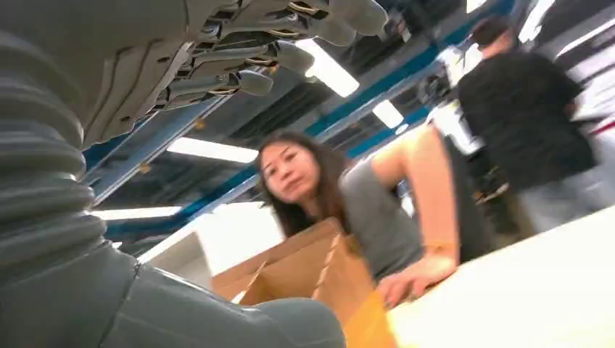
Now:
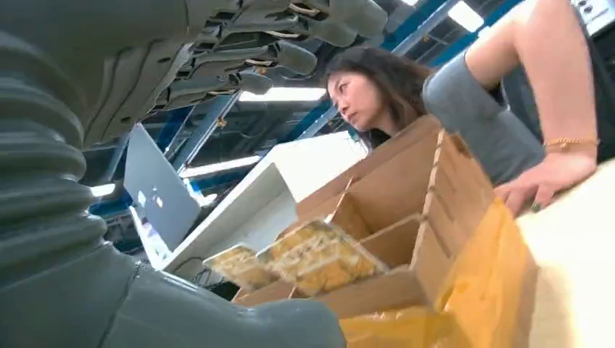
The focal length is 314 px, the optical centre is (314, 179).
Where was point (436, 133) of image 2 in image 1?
[333, 237]
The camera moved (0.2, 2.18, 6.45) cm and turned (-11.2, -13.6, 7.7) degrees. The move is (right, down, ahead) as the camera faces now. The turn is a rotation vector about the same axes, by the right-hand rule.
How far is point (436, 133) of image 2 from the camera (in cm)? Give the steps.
Same point in image 1: (333, 237)
Lens distortion: small
With the camera's turn undone = (333, 237) rotated by (11.2, 13.6, -7.7) degrees = (413, 168)
Disparity in y = 168 - 133 = 35 px
Pixels from centre = 168 - 179 = -11 px
Depth = (focal length * move down - pixels from centre * move ahead) / disparity = (314 * 2.18 - (-11) * 6.45) / 35 = (684.52 - (-70.95)) / 35 = 755.47 / 35 = 21.6 cm
